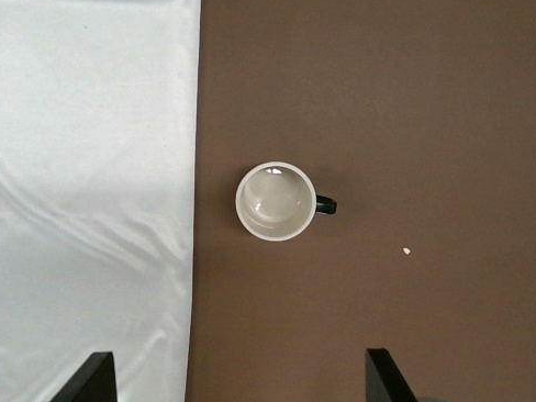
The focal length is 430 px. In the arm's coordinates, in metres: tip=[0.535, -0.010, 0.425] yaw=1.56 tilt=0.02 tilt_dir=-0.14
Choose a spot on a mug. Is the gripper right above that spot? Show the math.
Mug: pixel (275, 201)
Spot straight below the gripper: (259, 203)
Gap right in the image: about 0.021 m
Gap up in the image: about 0.002 m
Image right, in the arm's axes = (cos(yaw), sin(yaw)) = (cos(1.56), sin(1.56)) = (0.011, 1.000)
Image up, in the arm's axes = (-sin(yaw), cos(yaw)) = (-1.000, 0.011)
Move = gap right * image right + gap up * image up = 0.021 * (0.011, 1.000) + 0.002 * (-1.000, 0.011) = (-0.002, 0.021) m
New position = tip + move = (0.535, -0.010) + (-0.002, 0.021) = (0.533, 0.011) m
Distance to move = sqrt((-0.002)^2 + 0.021^2) = 0.021 m
Lined up (within 0.02 m)? 0.021 >= 0.02, so no
